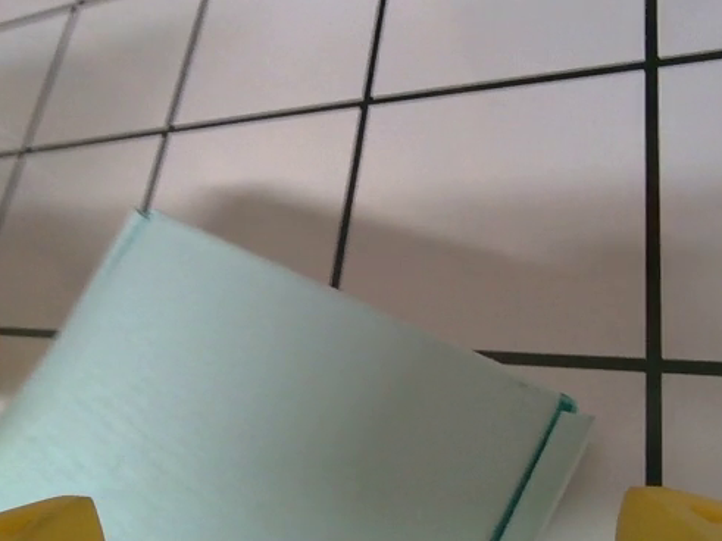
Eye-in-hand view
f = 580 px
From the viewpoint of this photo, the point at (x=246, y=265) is 169 mm away.
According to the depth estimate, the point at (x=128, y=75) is 300 mm from the camera.
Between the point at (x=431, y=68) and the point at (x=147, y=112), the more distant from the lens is the point at (x=147, y=112).
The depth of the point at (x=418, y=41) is 235 mm.
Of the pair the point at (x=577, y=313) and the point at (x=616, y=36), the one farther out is the point at (x=616, y=36).
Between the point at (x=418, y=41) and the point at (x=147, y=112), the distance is 135 mm.
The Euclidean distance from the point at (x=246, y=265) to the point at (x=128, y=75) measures 185 mm.
